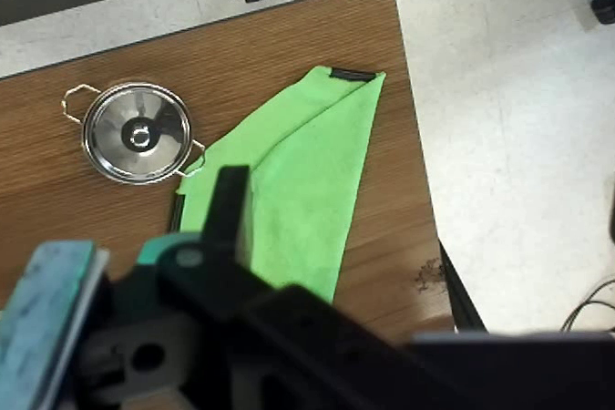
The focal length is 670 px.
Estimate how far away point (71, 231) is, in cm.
66.7
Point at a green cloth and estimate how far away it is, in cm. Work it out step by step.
Position in the image: (300, 138)
Edges: (206, 152), (357, 187)
Span in pixels = √((357 - 206)² + (187 - 152)²) = 155 px
Physical span ≈ 16.2 cm
Distance from the camera = focal length · physical span / span in pixels = 670 · 16.2 / 155 = 70.0 cm
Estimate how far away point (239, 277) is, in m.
0.107
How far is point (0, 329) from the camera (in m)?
0.094
